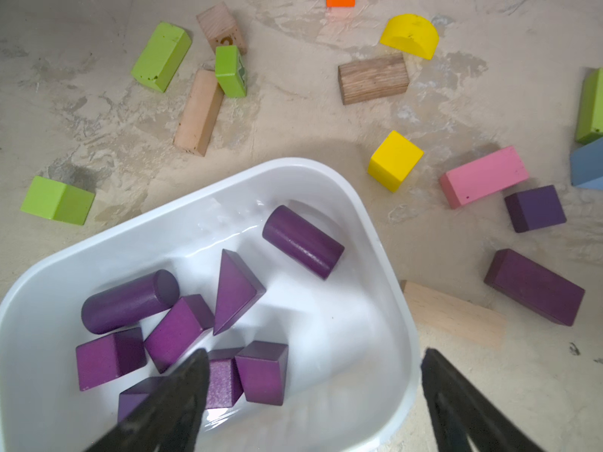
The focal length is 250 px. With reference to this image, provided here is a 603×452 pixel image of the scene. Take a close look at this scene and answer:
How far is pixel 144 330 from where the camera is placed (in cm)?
22.8

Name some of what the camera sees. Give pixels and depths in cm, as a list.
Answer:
- white bin (295,162): 16.8 cm
- pink bar (483,176): 20.1 cm

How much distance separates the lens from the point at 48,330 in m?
0.198

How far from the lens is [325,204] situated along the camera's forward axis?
0.210 metres

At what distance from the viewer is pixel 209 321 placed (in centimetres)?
20.9

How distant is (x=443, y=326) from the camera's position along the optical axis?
187 millimetres

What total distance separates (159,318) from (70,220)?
0.117 m

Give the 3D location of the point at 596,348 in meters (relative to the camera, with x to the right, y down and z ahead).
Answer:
(0.229, 0.089, 0.183)

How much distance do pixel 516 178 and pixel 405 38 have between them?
155mm

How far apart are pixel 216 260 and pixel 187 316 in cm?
4.9

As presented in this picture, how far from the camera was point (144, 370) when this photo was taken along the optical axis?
22.3 cm

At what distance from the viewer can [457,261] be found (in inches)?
8.15

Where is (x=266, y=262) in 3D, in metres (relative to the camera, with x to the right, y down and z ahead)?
(-0.030, 0.029, 0.225)

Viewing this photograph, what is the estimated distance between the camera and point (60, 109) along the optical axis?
281 mm

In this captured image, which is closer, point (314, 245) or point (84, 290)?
point (314, 245)

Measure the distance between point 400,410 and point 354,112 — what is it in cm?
22.3
